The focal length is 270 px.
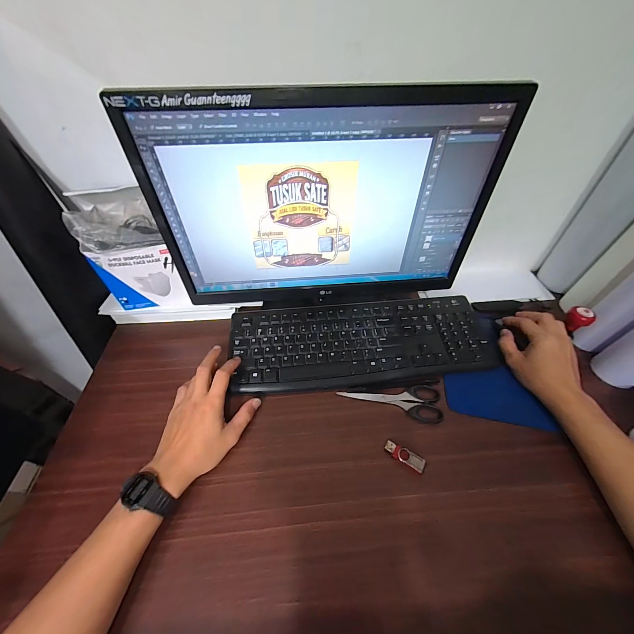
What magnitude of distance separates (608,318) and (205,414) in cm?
64.3

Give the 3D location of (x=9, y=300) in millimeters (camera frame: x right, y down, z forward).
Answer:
(-562, -30, 493)

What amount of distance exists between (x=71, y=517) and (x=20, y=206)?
0.420 meters

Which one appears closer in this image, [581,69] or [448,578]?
[448,578]

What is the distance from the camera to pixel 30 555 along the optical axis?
0.974 feet

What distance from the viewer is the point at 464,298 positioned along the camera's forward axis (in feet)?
1.689

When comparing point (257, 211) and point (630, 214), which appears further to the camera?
point (630, 214)

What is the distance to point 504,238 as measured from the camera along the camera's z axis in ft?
2.152

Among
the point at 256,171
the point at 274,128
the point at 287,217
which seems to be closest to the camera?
the point at 274,128

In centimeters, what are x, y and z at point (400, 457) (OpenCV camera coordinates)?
(11.0, 18.4, 35.4)

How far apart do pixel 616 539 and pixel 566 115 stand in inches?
26.54

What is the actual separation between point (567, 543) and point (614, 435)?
0.458 feet

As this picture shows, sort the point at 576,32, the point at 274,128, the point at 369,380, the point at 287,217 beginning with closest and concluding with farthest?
the point at 274,128 < the point at 287,217 < the point at 369,380 < the point at 576,32

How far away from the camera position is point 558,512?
31.2 centimetres

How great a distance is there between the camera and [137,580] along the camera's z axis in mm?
282

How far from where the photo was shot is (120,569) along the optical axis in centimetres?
25.9

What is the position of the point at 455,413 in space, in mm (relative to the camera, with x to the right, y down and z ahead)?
(205, 144, 400)

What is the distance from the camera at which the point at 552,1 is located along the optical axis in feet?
1.571

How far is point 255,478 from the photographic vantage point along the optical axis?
346 mm

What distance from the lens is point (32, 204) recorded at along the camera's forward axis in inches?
15.40

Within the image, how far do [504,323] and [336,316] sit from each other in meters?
0.298

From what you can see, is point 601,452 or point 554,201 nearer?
point 601,452

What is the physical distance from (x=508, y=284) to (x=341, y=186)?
0.546 meters
